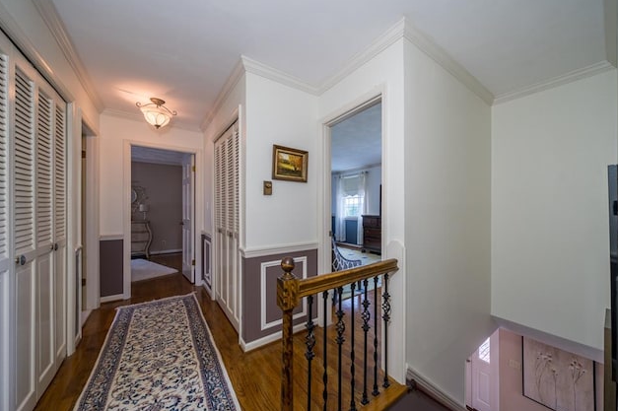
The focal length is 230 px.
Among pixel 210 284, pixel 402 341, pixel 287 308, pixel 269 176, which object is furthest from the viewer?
pixel 210 284

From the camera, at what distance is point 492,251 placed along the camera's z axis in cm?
270

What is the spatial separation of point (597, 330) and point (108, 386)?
4087 mm

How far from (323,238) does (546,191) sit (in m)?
2.32

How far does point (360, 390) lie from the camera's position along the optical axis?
1616 mm

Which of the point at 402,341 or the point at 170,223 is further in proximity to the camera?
the point at 170,223

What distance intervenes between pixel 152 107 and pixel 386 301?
3.03m

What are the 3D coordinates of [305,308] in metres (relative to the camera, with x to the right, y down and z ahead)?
(-0.04, 1.06, 2.37)

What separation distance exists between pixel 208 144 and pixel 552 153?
410 centimetres

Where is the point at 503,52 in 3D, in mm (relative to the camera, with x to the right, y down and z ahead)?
(1606, -1262, 1922)

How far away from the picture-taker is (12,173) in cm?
123

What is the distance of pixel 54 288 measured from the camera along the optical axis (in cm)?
169

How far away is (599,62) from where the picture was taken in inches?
78.9

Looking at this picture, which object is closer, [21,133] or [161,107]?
[21,133]

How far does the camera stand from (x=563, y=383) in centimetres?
326

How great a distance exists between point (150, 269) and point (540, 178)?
612 centimetres

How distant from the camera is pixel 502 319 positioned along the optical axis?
8.70 ft

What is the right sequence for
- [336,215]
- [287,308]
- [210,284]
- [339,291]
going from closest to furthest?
[287,308], [339,291], [210,284], [336,215]

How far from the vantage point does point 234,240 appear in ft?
7.83

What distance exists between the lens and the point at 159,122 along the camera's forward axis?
2.61 metres

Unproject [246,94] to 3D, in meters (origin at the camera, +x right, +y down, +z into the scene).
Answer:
(-0.54, -0.97, 2.02)

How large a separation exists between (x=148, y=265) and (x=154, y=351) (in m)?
3.52
